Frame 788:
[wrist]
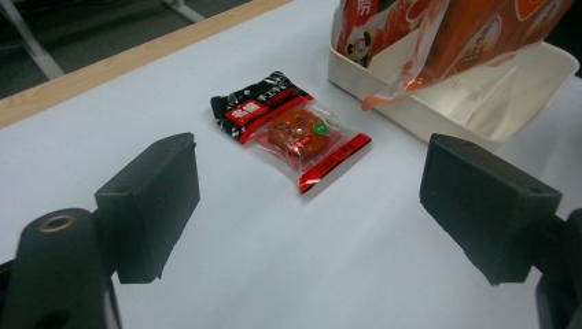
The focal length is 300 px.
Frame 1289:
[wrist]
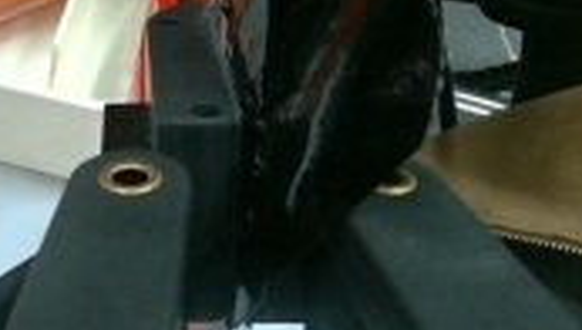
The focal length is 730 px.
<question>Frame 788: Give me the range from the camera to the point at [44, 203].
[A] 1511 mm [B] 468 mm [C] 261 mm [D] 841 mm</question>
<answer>C</answer>
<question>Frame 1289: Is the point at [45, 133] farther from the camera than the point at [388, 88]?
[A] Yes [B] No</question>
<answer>A</answer>
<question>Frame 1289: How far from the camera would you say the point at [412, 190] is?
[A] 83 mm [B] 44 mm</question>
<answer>A</answer>
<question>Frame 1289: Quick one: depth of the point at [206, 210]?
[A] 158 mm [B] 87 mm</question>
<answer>B</answer>
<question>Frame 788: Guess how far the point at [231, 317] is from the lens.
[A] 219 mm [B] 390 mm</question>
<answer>A</answer>
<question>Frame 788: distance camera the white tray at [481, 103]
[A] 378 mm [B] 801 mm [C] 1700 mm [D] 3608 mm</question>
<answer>A</answer>
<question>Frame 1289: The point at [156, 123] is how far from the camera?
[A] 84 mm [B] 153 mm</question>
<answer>A</answer>
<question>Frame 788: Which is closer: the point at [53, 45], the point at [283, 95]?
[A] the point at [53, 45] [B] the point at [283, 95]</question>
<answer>B</answer>
